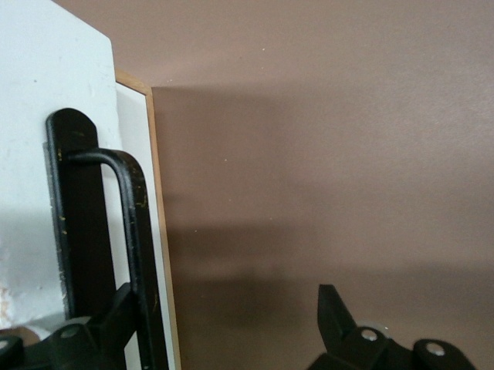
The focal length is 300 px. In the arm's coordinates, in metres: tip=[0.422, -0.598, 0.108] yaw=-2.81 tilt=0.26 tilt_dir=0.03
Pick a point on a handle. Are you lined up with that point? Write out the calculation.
Handle: pixel (133, 223)
Going straight down, the gripper lands at: (269, 252)
Gap right in the image: about -0.031 m
Gap up in the image: about 0.048 m
Image right, in the arm's axes = (cos(yaw), sin(yaw)) = (cos(-2.81), sin(-2.81)) = (-0.946, -0.326)
Image up, in the arm's axes = (-sin(yaw), cos(yaw)) = (0.326, -0.946)
Move = gap right * image right + gap up * image up = -0.031 * (-0.946, -0.326) + 0.048 * (0.326, -0.946) = (0.045, -0.035) m
New position = tip + move = (0.422, -0.598) + (0.045, -0.035) = (0.467, -0.633) m
Length of the move = sqrt(0.045^2 + (-0.035)^2) = 0.057 m
Lined up (within 0.02 m)? 0.057 >= 0.02, so no
